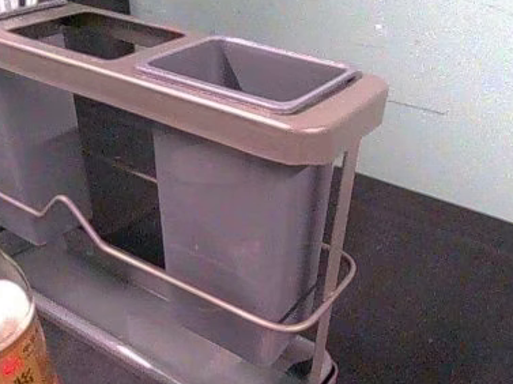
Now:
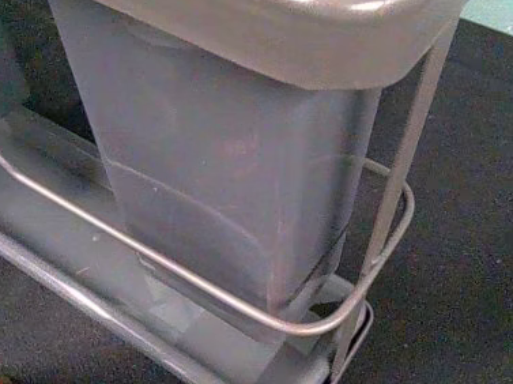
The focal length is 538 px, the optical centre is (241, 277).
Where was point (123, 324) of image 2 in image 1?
[156, 368]
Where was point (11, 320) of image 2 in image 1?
[61, 371]
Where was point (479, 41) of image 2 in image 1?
[410, 199]
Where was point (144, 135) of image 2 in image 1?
[194, 211]
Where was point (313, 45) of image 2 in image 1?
[291, 145]
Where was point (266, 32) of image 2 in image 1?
[270, 141]
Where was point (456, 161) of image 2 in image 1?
[396, 275]
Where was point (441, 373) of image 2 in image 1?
out of view
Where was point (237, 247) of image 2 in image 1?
[245, 282]
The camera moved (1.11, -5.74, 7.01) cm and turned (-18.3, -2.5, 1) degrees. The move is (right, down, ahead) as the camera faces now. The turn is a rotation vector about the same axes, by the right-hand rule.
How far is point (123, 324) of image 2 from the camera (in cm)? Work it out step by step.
Match in image 1: (156, 368)
Lens distortion: small
Corrected for the turn = (156, 368) rotated by (18.3, 2.5, -1) degrees = (180, 196)
Disparity in y = 196 - 324 = -128 px
Pixels from centre = 196 - 277 = -81 px
Depth = (focal length * move down - pixels from centre * move ahead) / disparity = (538 * (-5.74) - (-81) * 7.01) / (-128) = (-3088.12 - (-567.81)) / (-128) = -2520.31 / (-128) = 19.7 cm
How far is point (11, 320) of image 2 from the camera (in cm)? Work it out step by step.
Match in image 1: (61, 371)
Lens distortion: small
Corrected for the turn = (61, 371) rotated by (18.3, 2.5, -1) degrees = (88, 200)
Disparity in y = 200 - 320 = -120 px
Pixels from centre = 200 - 277 = -77 px
Depth = (focal length * move down - pixels from centre * move ahead) / disparity = (538 * (-5.74) - (-77) * 7.01) / (-120) = (-3088.12 - (-539.77)) / (-120) = -2548.35 / (-120) = 21.2 cm
